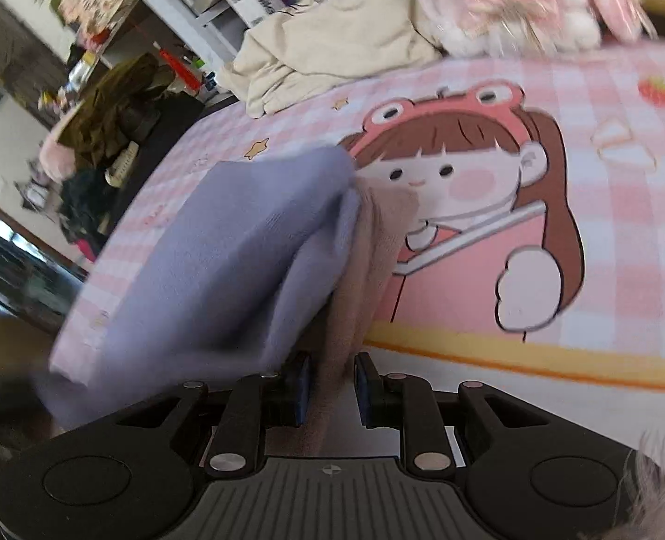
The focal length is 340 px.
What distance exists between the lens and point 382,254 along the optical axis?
0.189 meters

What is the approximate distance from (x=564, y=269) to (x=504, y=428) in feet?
0.364

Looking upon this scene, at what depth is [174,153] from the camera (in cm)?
59.2

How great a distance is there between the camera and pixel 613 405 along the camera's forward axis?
96 millimetres

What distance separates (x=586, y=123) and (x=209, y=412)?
25.3 cm

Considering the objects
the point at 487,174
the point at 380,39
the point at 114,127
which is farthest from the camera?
the point at 114,127

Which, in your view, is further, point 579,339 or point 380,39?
point 380,39

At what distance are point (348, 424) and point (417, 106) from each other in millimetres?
247

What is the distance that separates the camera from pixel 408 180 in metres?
0.223

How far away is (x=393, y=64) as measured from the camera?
306 millimetres

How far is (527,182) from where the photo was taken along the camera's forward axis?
0.173m

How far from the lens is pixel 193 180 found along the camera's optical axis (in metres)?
0.440

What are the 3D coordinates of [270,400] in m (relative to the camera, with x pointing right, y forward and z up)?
(-0.017, 0.088, -0.035)

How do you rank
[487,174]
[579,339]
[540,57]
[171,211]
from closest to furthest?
[579,339], [487,174], [540,57], [171,211]

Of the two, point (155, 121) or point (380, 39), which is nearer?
point (380, 39)

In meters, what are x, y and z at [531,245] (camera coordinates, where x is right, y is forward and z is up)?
(0.099, 0.153, 0.013)

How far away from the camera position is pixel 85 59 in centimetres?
65.1

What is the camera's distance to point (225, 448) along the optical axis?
2.34 inches

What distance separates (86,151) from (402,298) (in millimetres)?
737

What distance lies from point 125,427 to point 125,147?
74.0cm

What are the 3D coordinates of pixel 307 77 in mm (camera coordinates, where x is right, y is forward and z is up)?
(-29, 374, 234)

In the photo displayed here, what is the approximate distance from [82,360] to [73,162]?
52.8 centimetres

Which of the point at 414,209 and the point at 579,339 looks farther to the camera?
the point at 414,209
